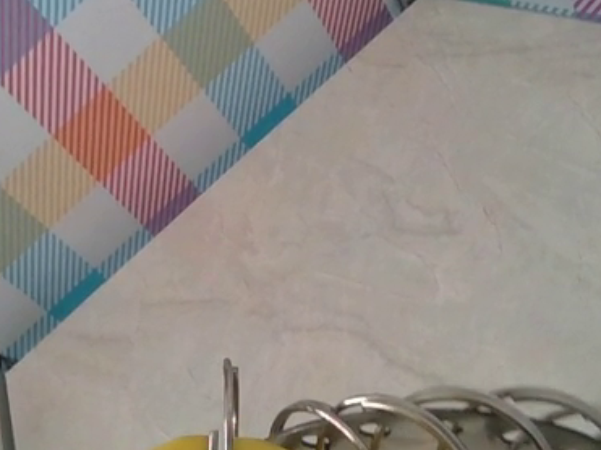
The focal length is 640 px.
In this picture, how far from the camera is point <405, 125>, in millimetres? 664
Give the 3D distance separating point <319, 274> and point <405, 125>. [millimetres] 187
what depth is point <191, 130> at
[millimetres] 808
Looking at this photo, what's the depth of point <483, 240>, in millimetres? 520
